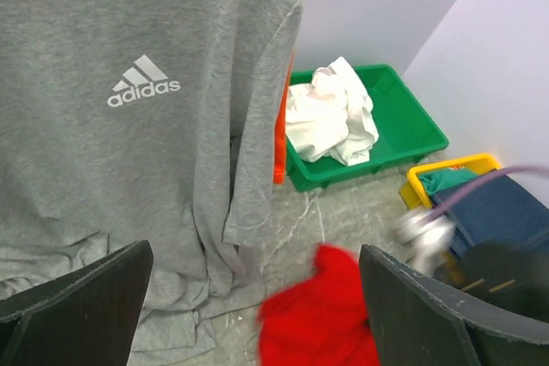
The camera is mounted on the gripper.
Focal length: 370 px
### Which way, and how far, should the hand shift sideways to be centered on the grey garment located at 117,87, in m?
With respect to the gripper tips, the lateral displacement of the grey garment located at 117,87 is 0.103 meters left.

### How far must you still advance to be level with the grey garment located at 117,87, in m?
The forward distance from the fingertips along the tool axis to the grey garment located at 117,87 is 0.148 meters.

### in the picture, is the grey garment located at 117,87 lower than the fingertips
No.

